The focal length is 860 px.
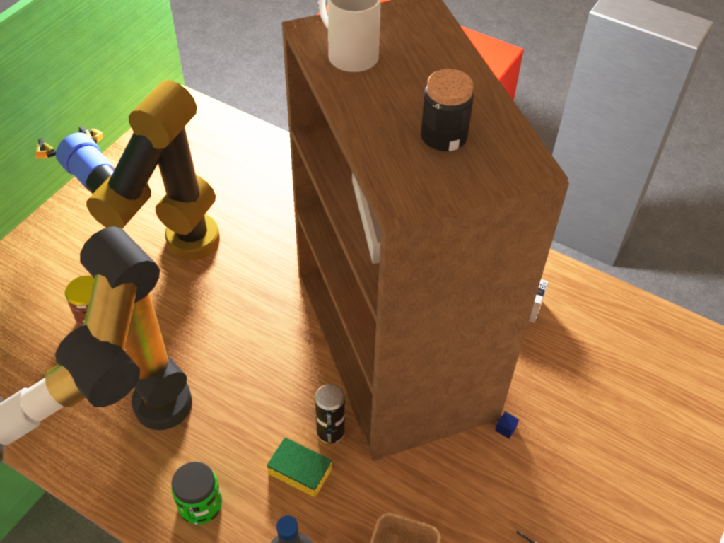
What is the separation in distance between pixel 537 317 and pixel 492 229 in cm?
68.0

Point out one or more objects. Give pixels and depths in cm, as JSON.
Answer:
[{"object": "jar", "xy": [196, 493], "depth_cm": 143.6}, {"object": "sponge", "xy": [299, 466], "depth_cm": 153.6}]

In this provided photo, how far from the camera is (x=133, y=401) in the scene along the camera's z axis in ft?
5.296

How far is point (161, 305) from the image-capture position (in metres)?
1.796

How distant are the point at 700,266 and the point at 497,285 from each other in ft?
6.772

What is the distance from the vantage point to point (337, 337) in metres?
1.732

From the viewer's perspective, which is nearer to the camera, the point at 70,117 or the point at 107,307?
the point at 107,307

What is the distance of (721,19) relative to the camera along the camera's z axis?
399.7cm

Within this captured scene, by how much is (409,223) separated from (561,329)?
0.791 metres

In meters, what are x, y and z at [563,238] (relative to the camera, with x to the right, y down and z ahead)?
(0.727, -0.118, 3.102)

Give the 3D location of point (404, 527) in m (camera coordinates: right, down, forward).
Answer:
(0.071, 0.433, 1.458)

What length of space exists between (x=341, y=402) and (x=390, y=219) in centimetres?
51.5

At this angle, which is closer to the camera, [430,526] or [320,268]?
[430,526]

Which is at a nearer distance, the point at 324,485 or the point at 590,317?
the point at 324,485

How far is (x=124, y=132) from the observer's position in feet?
6.941

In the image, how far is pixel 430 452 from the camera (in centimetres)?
159.8

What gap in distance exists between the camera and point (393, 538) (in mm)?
1492

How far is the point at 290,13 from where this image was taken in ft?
13.029
